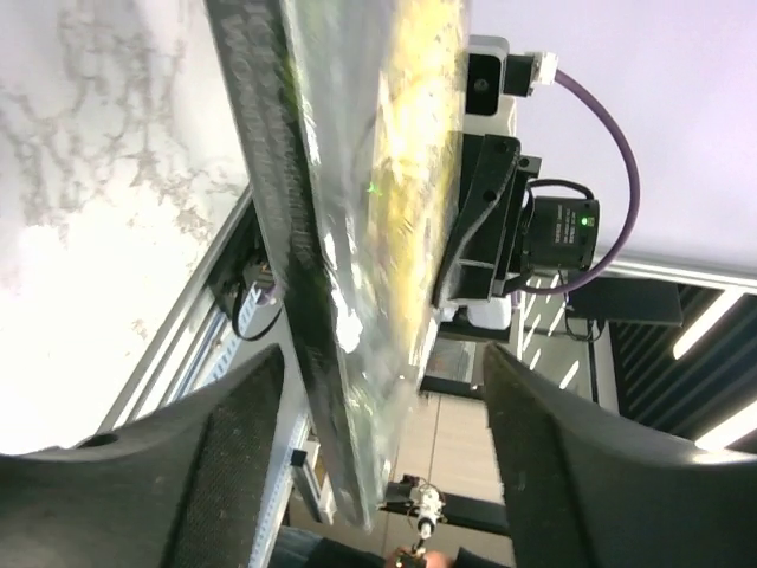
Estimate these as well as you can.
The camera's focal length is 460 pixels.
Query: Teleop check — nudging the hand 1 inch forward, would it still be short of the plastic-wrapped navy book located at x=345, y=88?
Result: No.
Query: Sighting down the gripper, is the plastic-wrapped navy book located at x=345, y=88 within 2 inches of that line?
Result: No.
